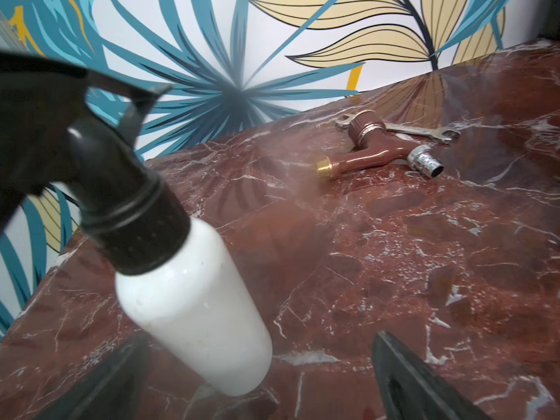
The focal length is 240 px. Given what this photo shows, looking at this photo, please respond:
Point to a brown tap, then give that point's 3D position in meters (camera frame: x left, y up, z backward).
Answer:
(371,152), at (-0.097, 0.058, -0.263)

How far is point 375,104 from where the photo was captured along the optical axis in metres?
0.384

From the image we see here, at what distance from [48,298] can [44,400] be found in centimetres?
11.3

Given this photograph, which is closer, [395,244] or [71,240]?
[395,244]

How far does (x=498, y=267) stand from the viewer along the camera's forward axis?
0.579 feet

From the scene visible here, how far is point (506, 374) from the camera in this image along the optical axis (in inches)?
5.38

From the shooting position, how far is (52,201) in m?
0.355

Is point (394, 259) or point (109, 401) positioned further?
point (394, 259)

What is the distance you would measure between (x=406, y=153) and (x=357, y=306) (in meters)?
0.167

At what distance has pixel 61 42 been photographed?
33.6 cm

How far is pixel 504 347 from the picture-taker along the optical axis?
0.145m

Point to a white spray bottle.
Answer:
(193, 306)

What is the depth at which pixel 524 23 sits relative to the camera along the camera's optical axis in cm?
43.4

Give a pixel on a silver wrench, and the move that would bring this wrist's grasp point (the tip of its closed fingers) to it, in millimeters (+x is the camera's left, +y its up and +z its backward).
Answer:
(406, 128), offset (-166, 145, -214)

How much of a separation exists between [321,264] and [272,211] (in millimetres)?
82

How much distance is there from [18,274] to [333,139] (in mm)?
466

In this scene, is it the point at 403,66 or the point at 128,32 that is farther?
the point at 403,66

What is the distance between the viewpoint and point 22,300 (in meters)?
0.287

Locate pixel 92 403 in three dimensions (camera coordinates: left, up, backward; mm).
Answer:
(52, -50, -60)

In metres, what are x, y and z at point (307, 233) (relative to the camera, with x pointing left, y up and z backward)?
(-0.025, -0.021, -0.229)
